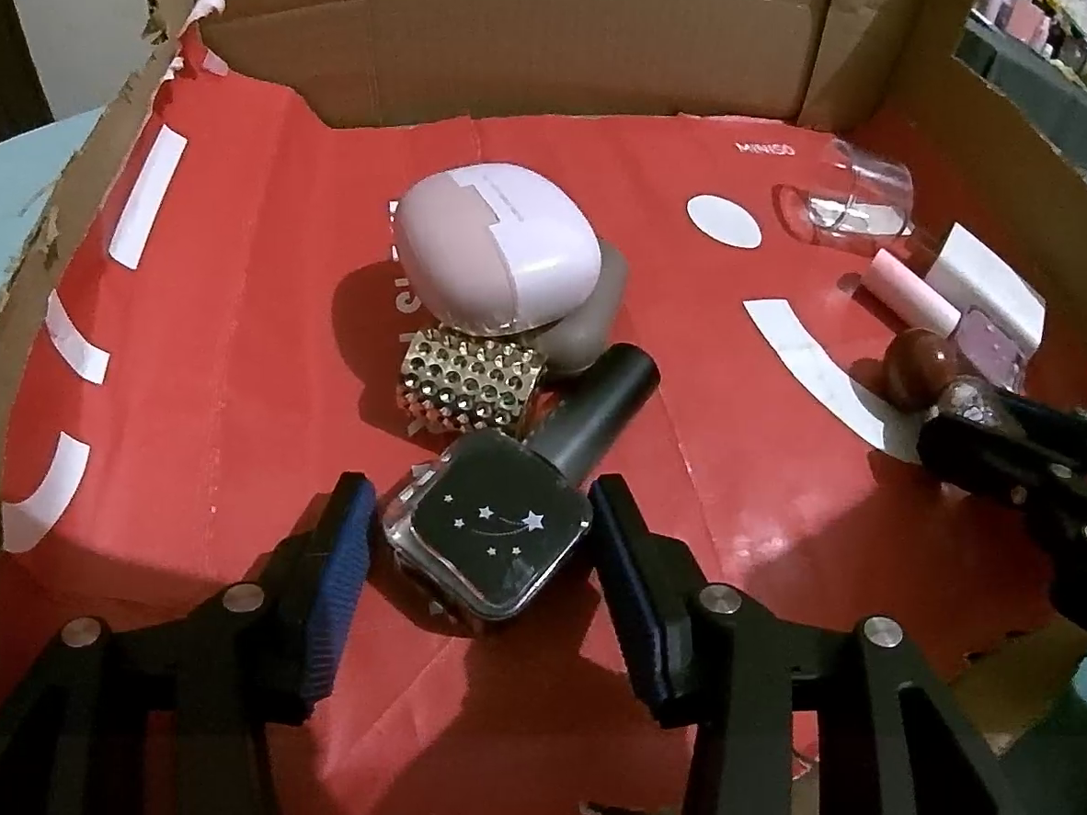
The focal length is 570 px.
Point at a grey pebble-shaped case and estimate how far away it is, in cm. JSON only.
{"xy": [584, 319], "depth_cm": 14.0}
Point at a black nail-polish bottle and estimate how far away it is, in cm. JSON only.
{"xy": [492, 548], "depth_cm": 9.8}
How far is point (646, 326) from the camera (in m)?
0.16
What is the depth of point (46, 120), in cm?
106.2
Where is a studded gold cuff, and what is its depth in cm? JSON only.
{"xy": [470, 389], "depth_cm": 12.6}
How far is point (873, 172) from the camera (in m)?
0.18
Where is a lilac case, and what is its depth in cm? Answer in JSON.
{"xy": [492, 254], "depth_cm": 12.0}
